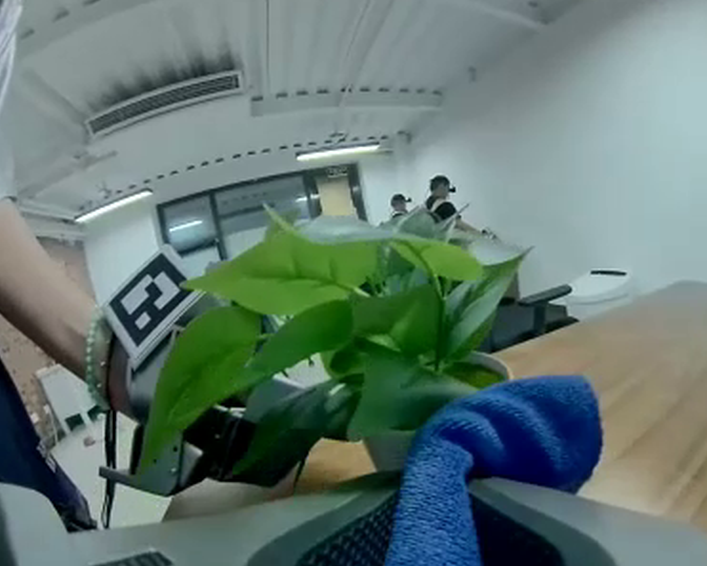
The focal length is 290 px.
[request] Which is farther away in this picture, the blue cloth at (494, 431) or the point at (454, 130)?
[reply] the point at (454, 130)
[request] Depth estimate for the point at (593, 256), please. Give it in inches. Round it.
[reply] 67 inches
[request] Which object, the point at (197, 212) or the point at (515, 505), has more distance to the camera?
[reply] the point at (197, 212)
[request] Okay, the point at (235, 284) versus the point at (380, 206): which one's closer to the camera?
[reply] the point at (235, 284)
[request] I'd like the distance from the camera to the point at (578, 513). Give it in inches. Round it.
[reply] 2 inches
